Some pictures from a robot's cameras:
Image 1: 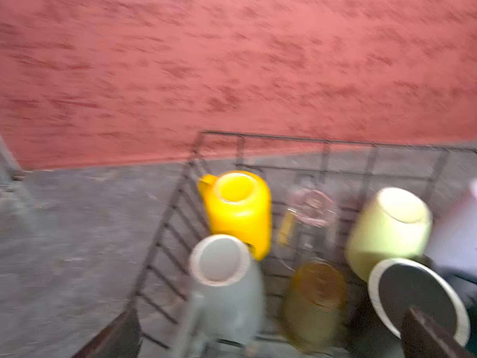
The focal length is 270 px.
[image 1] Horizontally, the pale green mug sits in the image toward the right.
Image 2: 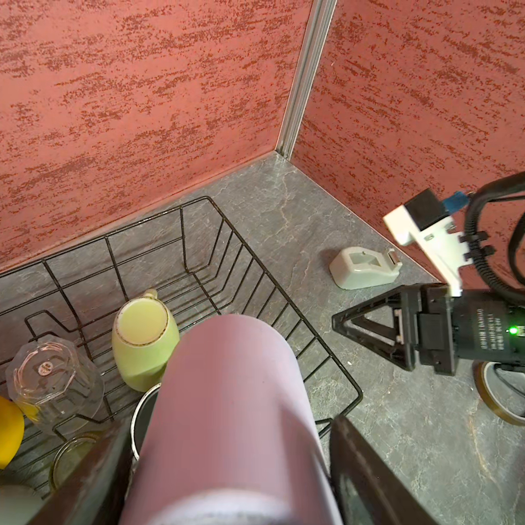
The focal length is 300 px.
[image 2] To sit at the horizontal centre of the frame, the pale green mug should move right.
